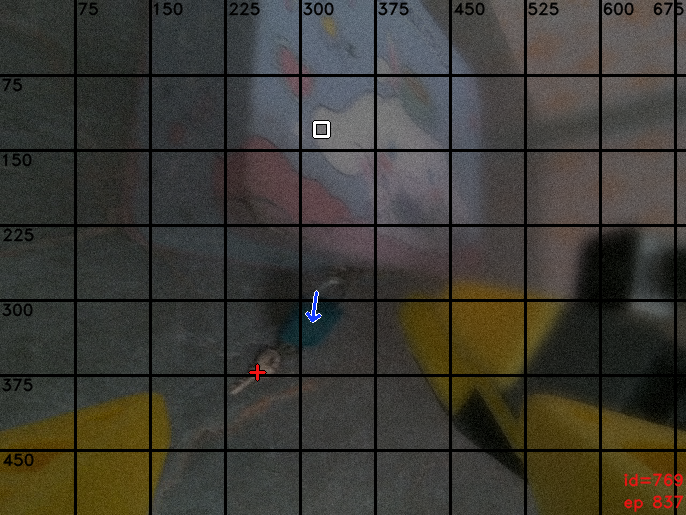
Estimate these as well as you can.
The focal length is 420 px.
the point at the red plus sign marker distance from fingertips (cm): 11.8
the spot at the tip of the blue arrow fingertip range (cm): 10.3
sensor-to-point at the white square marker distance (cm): 13.3
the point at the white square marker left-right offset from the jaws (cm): 0.7 left
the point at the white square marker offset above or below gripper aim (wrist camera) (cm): 5.1 up
